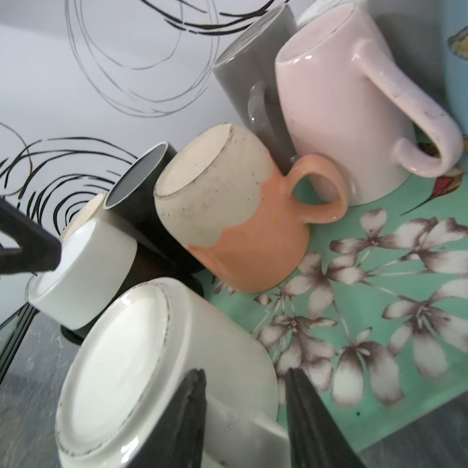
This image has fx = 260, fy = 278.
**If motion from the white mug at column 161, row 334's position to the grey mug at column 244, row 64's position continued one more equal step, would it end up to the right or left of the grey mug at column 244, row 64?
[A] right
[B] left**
[A]

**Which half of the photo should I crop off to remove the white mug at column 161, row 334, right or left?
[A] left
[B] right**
[A]

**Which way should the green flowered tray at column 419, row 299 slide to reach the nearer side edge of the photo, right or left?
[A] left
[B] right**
[B]

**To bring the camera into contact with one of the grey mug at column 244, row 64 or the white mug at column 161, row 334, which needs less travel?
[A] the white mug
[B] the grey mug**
[A]

